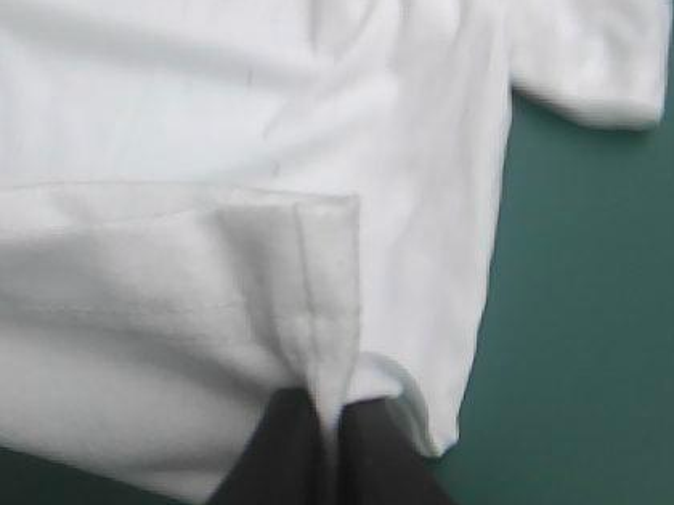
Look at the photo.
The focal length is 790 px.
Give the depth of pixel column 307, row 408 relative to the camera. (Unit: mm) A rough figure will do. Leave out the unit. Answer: 110
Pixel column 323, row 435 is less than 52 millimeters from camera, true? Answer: Nope.
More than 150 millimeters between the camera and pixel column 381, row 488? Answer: Nope.
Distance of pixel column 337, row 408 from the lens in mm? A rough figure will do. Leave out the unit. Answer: 111
